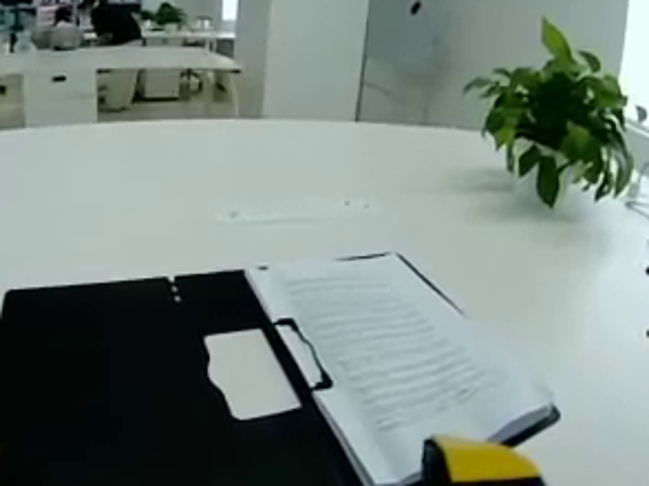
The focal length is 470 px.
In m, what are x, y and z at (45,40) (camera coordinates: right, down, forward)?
(-2.187, -1.688, 3.028)

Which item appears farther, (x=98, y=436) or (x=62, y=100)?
(x=62, y=100)

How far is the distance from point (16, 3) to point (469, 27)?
15.490 feet

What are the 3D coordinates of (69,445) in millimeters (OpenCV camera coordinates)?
(-177, 150, 277)

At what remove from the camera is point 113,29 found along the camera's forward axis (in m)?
3.71

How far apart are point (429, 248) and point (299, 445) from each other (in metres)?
0.40

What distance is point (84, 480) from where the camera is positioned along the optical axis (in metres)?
0.26

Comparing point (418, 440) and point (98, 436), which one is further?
point (418, 440)

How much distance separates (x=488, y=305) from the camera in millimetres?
555

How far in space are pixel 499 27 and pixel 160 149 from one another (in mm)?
2613

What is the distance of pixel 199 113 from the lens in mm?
4153

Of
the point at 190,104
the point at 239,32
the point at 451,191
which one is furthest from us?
the point at 190,104

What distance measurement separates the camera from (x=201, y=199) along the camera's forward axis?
0.69 metres

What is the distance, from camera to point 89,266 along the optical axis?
483 millimetres

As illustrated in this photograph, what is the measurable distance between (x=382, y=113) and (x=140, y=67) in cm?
217.8

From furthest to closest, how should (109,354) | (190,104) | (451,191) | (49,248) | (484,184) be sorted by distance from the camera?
(190,104)
(484,184)
(451,191)
(49,248)
(109,354)

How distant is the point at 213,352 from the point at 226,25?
628.7cm

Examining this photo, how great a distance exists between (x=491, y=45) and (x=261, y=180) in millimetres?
2583

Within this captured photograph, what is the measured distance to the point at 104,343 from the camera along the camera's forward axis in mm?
381

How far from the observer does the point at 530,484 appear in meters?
0.09

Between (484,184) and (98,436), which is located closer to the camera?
(98,436)

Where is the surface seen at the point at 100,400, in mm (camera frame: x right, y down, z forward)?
(-171, 127, 321)

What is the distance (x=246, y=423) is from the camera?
33.7 centimetres
